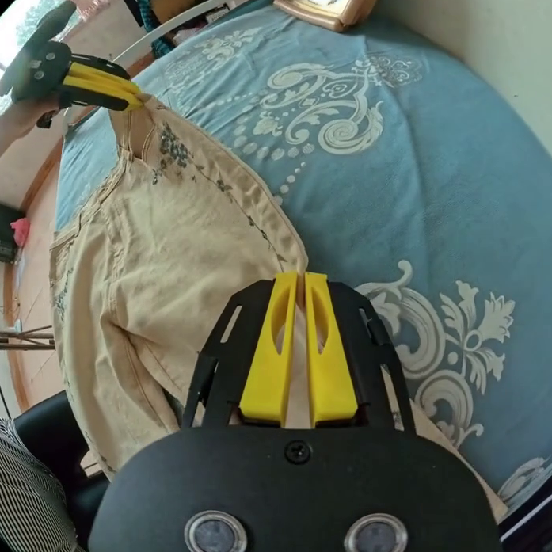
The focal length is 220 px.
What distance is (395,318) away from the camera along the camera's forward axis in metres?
0.253

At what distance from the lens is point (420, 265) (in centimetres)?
25.1

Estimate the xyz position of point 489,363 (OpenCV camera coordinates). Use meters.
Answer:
(0.295, 0.122, 0.201)

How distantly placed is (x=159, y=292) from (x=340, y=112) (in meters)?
0.423

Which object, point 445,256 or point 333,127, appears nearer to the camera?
point 445,256

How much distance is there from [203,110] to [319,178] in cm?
34.0

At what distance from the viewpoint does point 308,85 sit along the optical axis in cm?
34.7

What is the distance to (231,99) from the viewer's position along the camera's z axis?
0.394 metres

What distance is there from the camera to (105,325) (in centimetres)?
31.1

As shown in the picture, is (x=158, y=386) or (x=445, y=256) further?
(x=158, y=386)

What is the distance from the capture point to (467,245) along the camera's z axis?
0.233 metres

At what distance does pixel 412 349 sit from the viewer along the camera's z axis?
241 mm

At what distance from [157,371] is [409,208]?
0.449m

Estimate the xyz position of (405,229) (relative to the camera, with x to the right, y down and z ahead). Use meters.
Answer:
(0.173, -0.065, 0.263)

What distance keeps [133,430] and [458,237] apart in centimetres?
63.4

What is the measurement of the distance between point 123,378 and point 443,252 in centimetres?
52.5

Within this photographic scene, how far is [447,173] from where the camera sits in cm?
25.1

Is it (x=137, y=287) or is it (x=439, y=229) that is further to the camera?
(x=137, y=287)

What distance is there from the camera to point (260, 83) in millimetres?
382

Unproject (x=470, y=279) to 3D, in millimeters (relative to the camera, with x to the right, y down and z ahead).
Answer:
(261, 4, 227)

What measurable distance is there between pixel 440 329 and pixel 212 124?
53.8 centimetres
